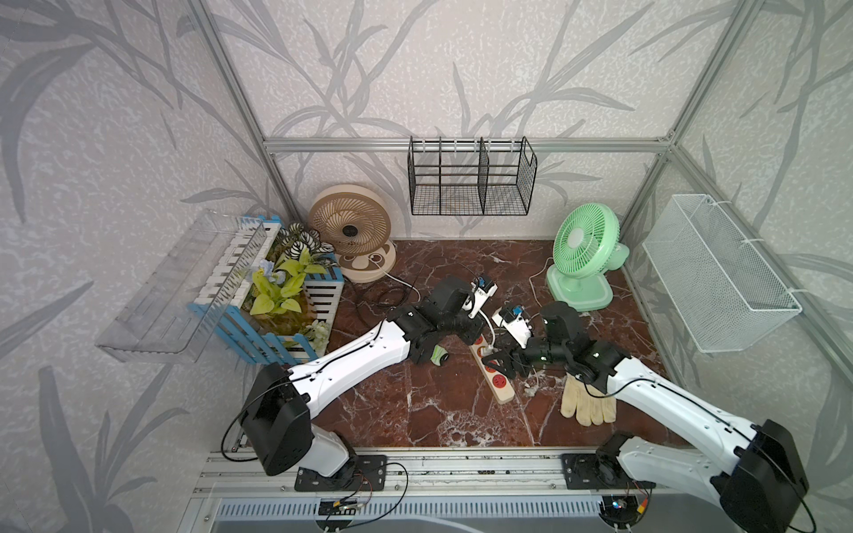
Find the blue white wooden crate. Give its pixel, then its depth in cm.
(267, 297), 75.6 cm
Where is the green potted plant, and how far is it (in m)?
(276, 285), 0.814 m
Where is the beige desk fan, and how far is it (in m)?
(353, 222), 0.938 m
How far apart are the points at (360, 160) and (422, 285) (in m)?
0.444
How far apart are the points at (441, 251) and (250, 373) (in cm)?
70.3
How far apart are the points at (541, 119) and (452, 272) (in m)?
0.550
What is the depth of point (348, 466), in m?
0.653
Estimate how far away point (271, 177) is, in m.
1.021
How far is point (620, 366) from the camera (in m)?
0.548
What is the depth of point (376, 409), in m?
0.845
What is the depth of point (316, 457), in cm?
55.1
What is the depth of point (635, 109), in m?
0.910
